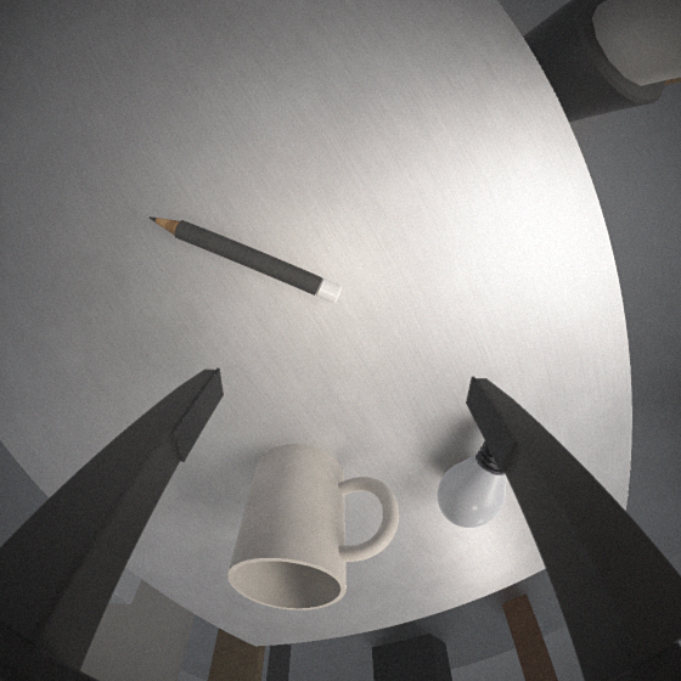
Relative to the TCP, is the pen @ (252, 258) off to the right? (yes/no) No.
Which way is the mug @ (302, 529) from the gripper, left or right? left
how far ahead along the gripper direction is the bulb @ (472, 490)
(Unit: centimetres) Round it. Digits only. 6
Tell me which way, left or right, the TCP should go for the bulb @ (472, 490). right
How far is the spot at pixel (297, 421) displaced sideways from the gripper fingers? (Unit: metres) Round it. 0.03 left
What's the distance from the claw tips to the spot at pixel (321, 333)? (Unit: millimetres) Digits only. 98
